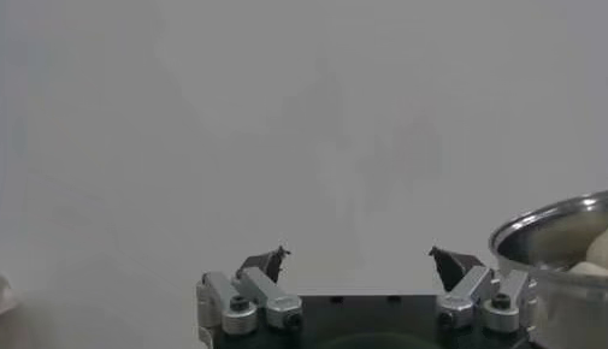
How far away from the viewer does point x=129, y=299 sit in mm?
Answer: Point x=129, y=299 is at a depth of 646mm.
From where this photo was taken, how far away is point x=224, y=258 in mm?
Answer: Measured from the camera, point x=224, y=258 is 639mm away.
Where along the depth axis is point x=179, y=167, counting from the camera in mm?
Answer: In camera coordinates, point x=179, y=167 has a depth of 634mm.
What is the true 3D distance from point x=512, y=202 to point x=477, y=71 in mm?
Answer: The 3D distance between point x=512, y=202 and point x=477, y=71 comes to 218mm.
